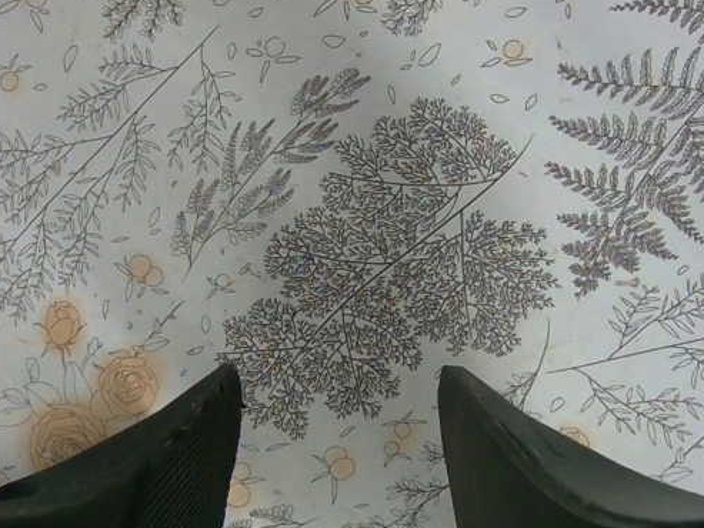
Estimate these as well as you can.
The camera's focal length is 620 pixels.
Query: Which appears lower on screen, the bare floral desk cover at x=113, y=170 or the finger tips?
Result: the finger tips
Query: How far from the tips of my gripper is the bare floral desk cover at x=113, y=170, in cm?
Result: 16.7 centimetres
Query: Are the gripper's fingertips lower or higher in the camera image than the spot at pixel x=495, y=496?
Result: higher
